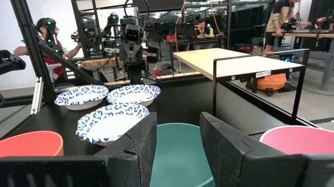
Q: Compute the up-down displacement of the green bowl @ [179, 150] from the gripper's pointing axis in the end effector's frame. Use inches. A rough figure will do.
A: In the gripper frame, the vertical correction needed to align with the green bowl @ [179, 150] is 6 inches down.
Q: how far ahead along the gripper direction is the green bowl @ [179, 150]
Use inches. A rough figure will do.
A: The gripper's remaining advance to be level with the green bowl @ [179, 150] is 6 inches.
